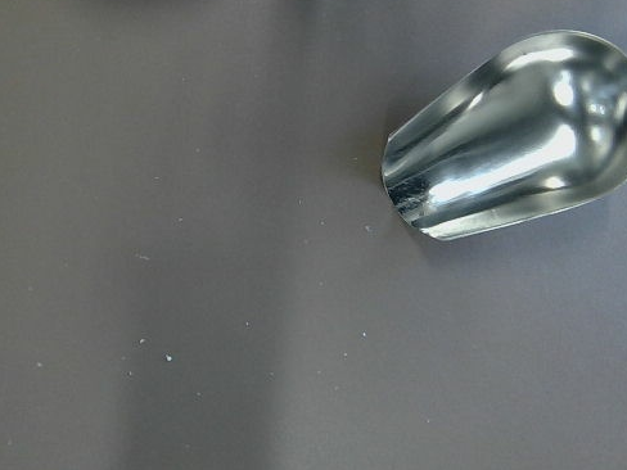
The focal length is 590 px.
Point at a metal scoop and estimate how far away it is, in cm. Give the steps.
Location: (517, 132)
Endpoints: (519, 41), (569, 208)
Apparent span = √((569 − 519)² + (208 − 41)²) = 174 px
Real span ≈ 10.1 cm
Distance from the camera = focal length × real span / apparent span = 590 × 10.1 / 174 = 34.2 cm
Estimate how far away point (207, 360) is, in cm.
35.6
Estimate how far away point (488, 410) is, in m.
0.34
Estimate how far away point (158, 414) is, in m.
0.35
